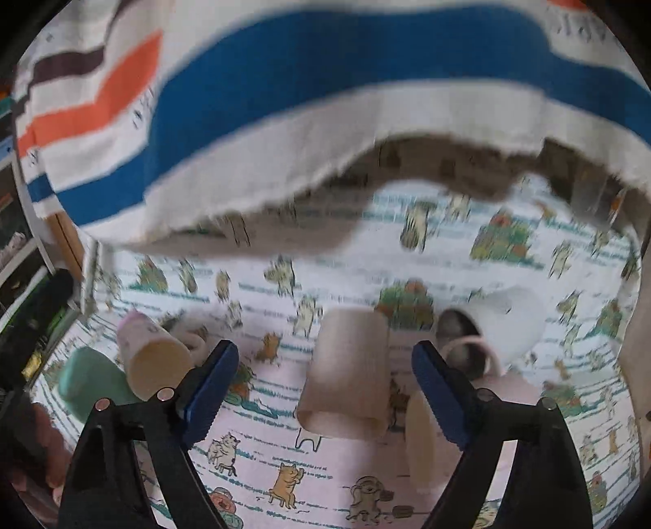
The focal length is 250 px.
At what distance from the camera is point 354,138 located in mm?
147

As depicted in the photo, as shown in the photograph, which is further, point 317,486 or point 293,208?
point 293,208

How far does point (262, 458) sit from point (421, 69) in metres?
0.337

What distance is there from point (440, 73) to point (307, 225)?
0.193 metres

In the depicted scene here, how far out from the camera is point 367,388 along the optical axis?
16.3 centimetres

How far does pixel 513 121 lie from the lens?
102 millimetres

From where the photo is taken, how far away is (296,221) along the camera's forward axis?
258 millimetres

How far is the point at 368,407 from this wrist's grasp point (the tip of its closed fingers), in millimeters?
63

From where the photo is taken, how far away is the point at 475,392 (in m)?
0.069

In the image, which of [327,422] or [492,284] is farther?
[492,284]

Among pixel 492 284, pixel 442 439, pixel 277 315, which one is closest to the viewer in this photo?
pixel 442 439

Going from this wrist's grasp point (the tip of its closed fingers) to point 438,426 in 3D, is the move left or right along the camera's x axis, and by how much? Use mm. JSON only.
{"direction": "right", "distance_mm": 66}

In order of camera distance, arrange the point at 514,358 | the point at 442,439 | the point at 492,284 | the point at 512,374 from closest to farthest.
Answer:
the point at 442,439
the point at 512,374
the point at 514,358
the point at 492,284

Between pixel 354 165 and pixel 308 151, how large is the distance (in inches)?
6.54

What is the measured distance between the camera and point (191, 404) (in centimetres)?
6.7

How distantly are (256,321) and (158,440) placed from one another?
10.32 inches

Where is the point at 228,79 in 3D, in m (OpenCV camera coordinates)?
(-0.053, -0.106, 0.098)

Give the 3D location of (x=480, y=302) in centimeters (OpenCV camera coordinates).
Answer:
(14.7, 2.6, 20.3)

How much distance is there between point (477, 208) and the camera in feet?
0.667

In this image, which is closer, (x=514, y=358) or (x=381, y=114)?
(x=381, y=114)

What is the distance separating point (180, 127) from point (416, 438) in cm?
28.1

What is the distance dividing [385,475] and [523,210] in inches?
11.12

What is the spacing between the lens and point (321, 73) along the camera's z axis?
10.7cm

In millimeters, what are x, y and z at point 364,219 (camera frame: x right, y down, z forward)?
(38, -54, 240)

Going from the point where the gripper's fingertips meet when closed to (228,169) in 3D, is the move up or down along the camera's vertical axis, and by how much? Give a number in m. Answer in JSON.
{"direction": "up", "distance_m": 0.100}

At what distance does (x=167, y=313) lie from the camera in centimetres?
33.6

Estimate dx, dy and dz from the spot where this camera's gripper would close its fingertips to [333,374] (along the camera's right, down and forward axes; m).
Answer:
(0.005, 0.036, 0.045)
